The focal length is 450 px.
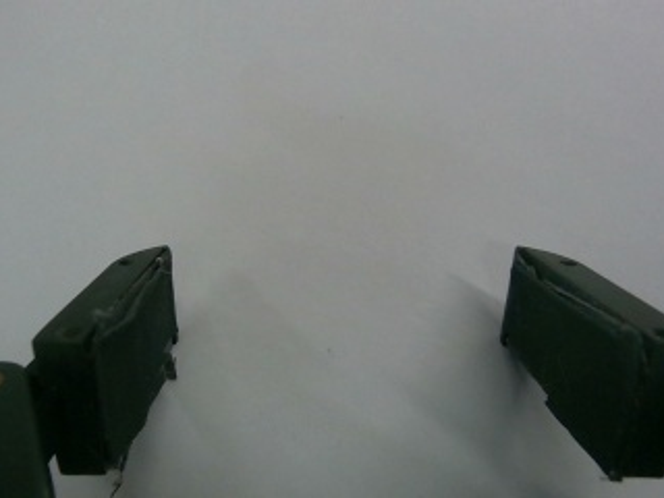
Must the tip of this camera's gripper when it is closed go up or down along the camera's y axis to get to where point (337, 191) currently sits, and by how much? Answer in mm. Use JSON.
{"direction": "up", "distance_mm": 22}

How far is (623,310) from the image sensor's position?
2.69 inches

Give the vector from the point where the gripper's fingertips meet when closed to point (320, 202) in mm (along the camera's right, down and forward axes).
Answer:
(-5, -19, 12)

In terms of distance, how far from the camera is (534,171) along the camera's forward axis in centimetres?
13.5

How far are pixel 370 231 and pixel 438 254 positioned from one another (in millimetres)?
19

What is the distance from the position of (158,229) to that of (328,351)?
2.17 inches

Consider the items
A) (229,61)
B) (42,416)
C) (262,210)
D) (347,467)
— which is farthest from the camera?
(229,61)

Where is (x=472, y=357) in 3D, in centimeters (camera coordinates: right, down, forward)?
(3.2, 2.5, 10.7)

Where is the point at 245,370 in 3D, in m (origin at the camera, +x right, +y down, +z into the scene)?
(-0.020, 0.028, 0.102)

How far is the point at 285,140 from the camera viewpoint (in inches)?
5.28

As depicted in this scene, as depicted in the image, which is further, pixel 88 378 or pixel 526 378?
pixel 526 378

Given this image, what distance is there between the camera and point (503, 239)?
0.123 meters

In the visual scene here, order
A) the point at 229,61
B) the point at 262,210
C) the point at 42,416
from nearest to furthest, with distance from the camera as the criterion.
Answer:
the point at 42,416 < the point at 262,210 < the point at 229,61

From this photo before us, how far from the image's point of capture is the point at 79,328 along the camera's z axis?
0.060m

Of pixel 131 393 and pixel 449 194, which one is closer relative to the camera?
pixel 131 393

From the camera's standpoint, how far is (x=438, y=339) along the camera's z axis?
10.8cm

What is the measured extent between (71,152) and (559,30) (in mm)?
172

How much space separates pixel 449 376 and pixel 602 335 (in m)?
0.042

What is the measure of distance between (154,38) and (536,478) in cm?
17.0

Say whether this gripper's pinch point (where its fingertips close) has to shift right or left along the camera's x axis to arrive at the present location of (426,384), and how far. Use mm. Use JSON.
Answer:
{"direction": "right", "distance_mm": 20}

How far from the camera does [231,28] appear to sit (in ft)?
0.518

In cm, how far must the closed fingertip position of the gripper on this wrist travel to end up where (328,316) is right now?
1.1

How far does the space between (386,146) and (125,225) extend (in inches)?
3.05

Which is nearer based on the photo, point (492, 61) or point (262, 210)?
point (262, 210)

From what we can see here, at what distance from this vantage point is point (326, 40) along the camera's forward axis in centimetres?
15.7

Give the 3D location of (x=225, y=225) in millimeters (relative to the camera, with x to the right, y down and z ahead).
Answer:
(-29, -6, 119)

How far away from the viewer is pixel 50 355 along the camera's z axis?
0.058 metres
